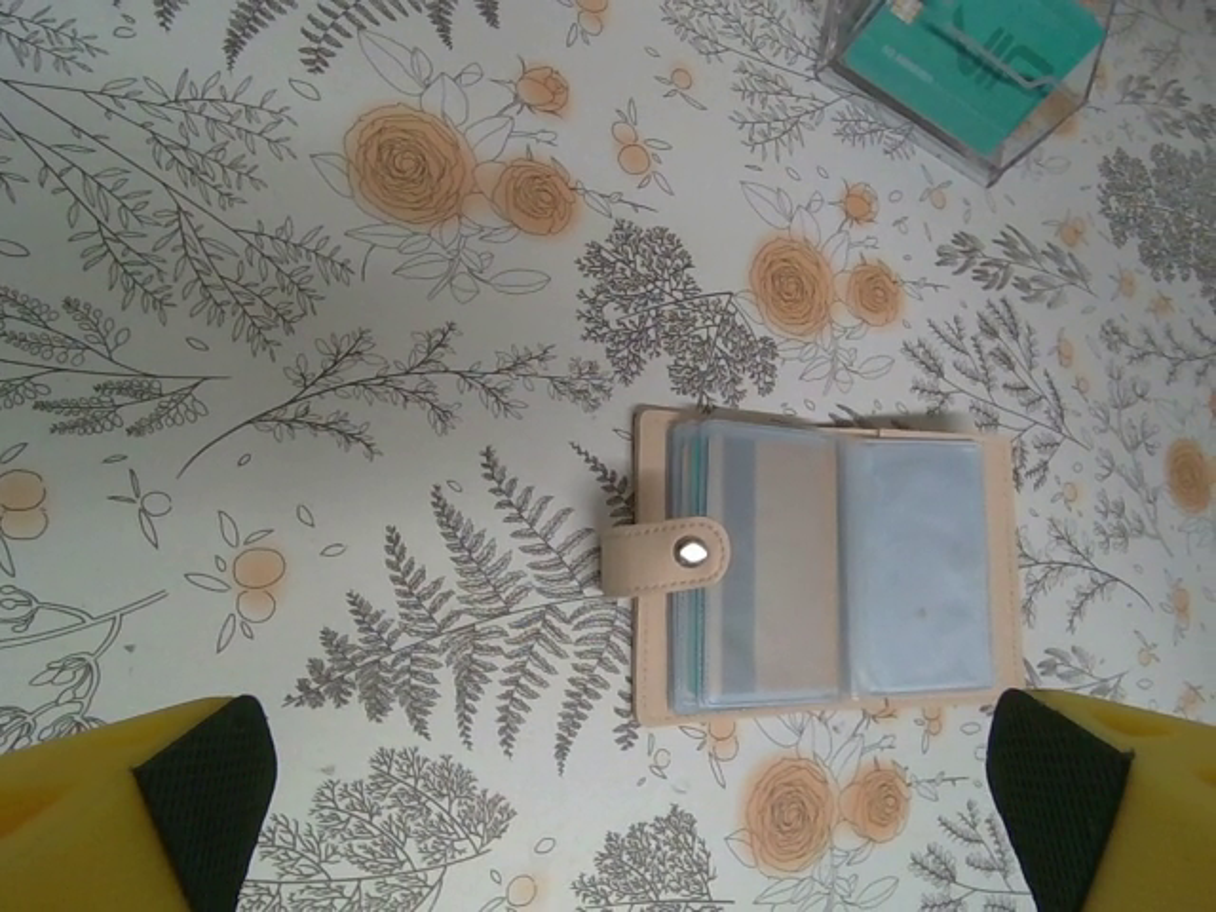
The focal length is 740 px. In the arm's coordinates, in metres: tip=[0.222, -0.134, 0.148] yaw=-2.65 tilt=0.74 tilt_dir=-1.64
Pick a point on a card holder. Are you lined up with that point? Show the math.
Card holder: pixel (855, 584)
Spot straight below the gripper: (422, 645)
Offset right in the picture ≈ 0.152 m
Offset up in the picture ≈ 0.015 m
Picture right, in the arm's axes = (cos(yaw), sin(yaw)) = (cos(-2.65), sin(-2.65)) = (-0.882, -0.472)
Picture up, in the arm's axes = (-sin(yaw), cos(yaw)) = (0.472, -0.882)
Move = offset right × picture right + offset up × picture up = 0.152 × (-0.882, -0.472) + 0.015 × (0.472, -0.882) = (-0.127, -0.085) m
New position = tip + move = (0.222, -0.134) + (-0.127, -0.085) = (0.095, -0.219) m
Distance to move = √((-0.127)² + (-0.085)²) = 0.153 m
Lined up (within 0.02 m)? 0.153 ≥ 0.02, so no
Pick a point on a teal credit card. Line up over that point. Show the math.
Teal credit card: pixel (973, 65)
Spot straight below the gripper: (422, 645)
Offset right in the picture ≈ 0.210 m
Offset up in the picture ≈ 0.225 m
Picture right, in the arm's axes = (cos(yaw), sin(yaw)) = (cos(-2.65), sin(-2.65)) = (-0.882, -0.472)
Picture up, in the arm's axes = (-sin(yaw), cos(yaw)) = (0.472, -0.882)
Move = offset right × picture right + offset up × picture up = 0.210 × (-0.882, -0.472) + 0.225 × (0.472, -0.882) = (-0.079, -0.298) m
New position = tip + move = (0.222, -0.134) + (-0.079, -0.298) = (0.143, -0.432) m
Distance to move = √((-0.079)² + (-0.298)²) = 0.308 m
Lined up already (within 0.02 m)? 0.308 ≥ 0.02, so no
